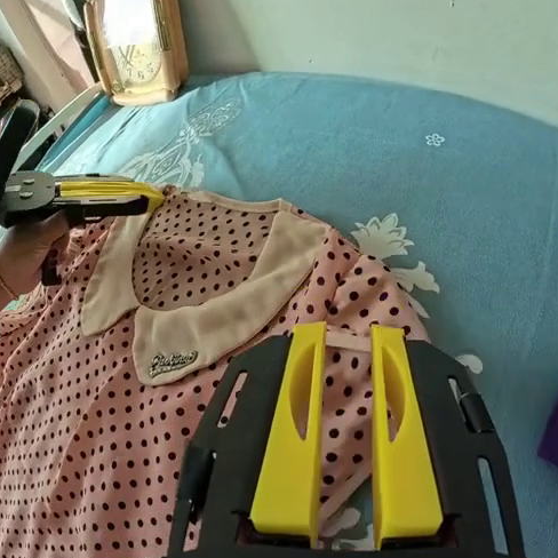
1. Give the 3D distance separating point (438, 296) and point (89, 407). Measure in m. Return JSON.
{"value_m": 0.337}
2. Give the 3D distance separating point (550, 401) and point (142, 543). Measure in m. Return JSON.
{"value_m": 0.345}
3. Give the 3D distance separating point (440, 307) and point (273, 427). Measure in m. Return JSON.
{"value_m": 0.200}
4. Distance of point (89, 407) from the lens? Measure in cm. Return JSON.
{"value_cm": 27.4}
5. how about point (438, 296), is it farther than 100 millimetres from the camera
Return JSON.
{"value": true}
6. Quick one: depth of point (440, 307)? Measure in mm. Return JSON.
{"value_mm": 227}
